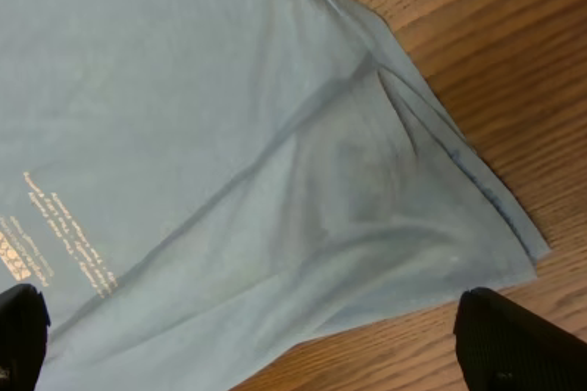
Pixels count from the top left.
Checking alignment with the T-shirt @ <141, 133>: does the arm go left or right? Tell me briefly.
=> Confirmed: left.
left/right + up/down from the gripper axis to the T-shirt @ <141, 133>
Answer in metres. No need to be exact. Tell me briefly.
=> Shift 0.07 metres left and 0.05 metres down.
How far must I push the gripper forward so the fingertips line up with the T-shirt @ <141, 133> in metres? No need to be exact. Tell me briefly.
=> 0.20 metres forward.
